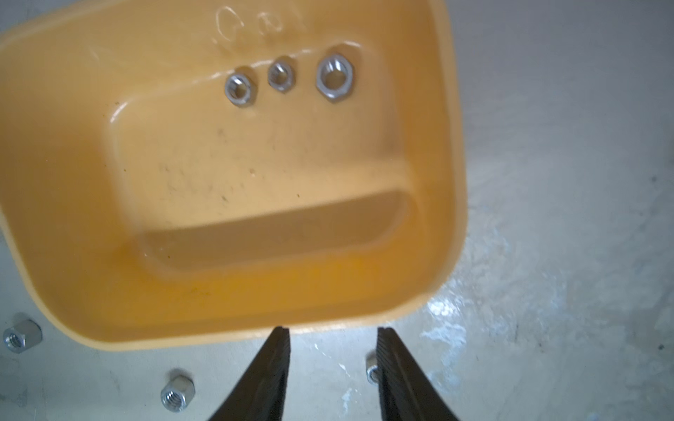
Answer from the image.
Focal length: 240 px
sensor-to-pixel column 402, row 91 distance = 15.1 cm
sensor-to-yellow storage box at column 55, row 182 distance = 15.4 cm
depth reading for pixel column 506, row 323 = 17.9 cm
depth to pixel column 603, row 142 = 15.3 cm
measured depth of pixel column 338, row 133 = 16.6 cm
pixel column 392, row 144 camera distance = 16.3 cm
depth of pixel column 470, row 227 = 17.1 cm
